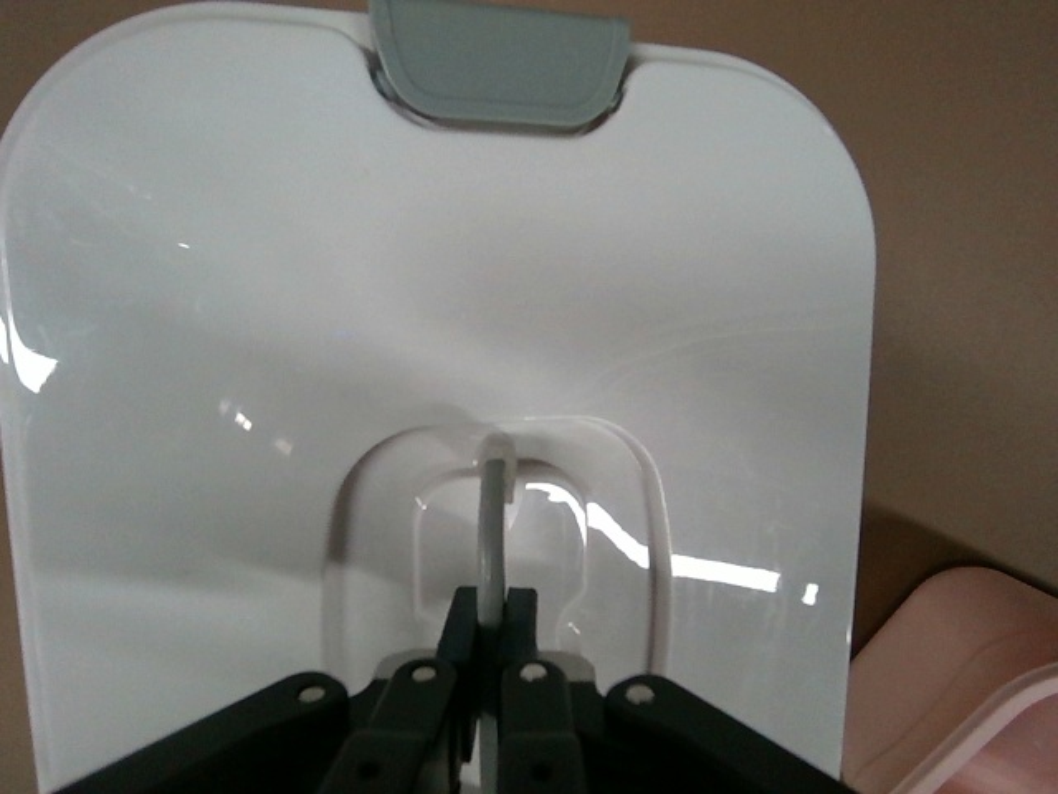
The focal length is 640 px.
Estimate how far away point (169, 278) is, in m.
0.151
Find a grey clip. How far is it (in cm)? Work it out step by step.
Position in the image: (460, 62)
Opposite edges: (379, 56), (621, 72)
Apparent span = √((621 - 379)² + (72 - 56)²) = 243 px
True span ≈ 5.6 cm
Depth = focal length × true span / apparent span = 640 × 5.6 / 243 = 14.7 cm
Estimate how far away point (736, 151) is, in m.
0.162
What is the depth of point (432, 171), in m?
0.152
